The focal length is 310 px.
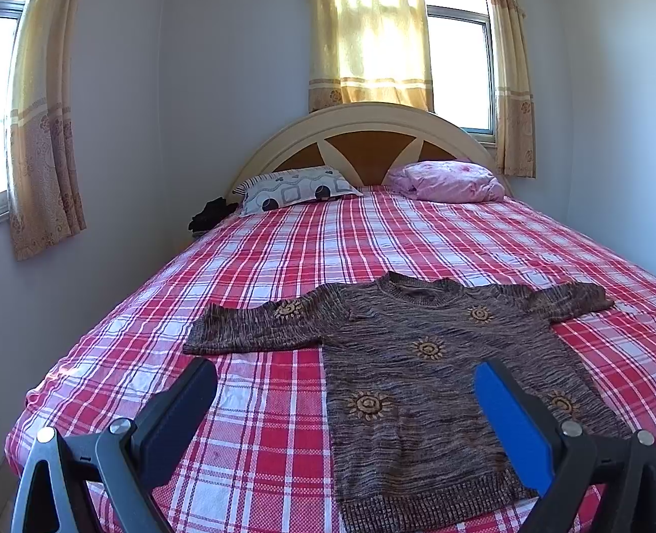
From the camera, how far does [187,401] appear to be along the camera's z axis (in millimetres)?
85

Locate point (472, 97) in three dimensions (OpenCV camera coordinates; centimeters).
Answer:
(98.5, -117.8, 176.7)

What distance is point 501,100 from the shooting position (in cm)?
160.2

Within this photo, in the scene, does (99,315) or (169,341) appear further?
(99,315)

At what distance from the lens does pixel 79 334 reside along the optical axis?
3.564 ft

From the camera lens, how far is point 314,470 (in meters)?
0.28

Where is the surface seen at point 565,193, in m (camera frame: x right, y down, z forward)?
(1.778, -0.560, 1.816)

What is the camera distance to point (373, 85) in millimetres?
1705

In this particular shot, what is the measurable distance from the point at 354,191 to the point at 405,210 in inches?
14.37

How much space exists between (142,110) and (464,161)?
6.735 ft

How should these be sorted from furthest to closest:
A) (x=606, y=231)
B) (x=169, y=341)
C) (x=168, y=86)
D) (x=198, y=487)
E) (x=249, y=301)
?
(x=168, y=86) > (x=606, y=231) > (x=249, y=301) > (x=169, y=341) > (x=198, y=487)

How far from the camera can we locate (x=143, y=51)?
135.0cm

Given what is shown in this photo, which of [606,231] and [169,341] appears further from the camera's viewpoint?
[606,231]

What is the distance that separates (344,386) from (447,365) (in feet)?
0.48

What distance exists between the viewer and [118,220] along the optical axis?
141.5cm

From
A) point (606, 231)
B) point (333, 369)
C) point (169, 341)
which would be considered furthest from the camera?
point (606, 231)

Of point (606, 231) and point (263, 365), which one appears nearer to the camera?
point (263, 365)

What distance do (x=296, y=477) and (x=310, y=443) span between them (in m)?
0.05

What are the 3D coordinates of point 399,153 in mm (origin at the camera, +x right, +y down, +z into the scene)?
(440, -706, 1826)

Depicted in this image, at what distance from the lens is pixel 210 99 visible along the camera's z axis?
1716 millimetres

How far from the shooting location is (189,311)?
2.006 feet

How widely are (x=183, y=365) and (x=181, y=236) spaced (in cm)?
184.1

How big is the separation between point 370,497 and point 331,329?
1.029 ft
